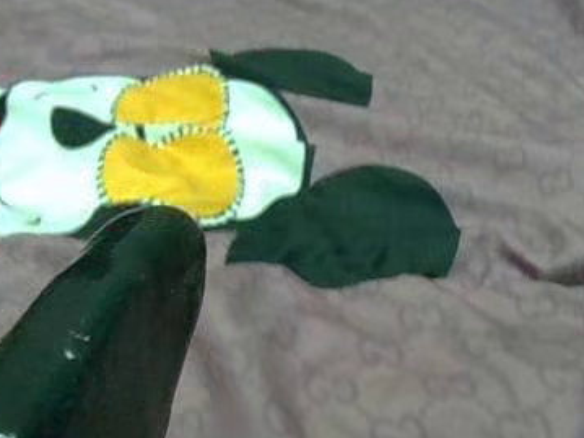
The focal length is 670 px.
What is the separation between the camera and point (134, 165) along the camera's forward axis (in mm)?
327

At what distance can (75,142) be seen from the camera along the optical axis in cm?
34.7

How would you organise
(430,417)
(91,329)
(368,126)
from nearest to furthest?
(91,329) → (430,417) → (368,126)

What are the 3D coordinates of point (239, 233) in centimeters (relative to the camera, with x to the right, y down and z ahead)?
(-2.1, 0.6, 28.6)

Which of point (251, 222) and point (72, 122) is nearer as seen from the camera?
point (251, 222)

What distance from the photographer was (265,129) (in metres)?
0.35

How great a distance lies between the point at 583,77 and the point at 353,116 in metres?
0.18

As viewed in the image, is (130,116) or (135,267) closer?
(135,267)

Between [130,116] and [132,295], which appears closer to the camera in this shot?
[132,295]

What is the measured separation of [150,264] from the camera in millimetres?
83

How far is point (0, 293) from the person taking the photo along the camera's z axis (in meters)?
0.24

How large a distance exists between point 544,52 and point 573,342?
296 millimetres

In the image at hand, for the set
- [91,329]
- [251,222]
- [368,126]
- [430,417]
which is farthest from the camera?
[368,126]

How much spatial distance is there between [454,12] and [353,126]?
0.22 m

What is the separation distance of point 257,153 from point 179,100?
0.237 feet

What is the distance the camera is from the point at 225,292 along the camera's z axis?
0.24 metres

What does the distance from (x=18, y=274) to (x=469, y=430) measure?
16.6 cm

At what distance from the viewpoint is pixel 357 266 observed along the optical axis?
26.9 cm

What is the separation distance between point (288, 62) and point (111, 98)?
0.366 feet

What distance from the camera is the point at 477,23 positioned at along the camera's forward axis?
0.50m

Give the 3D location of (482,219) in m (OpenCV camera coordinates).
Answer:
(0.087, 0.000, 0.296)

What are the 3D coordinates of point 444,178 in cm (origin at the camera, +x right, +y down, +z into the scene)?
(7.5, -2.0, 32.0)

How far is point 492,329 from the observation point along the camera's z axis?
0.769 ft
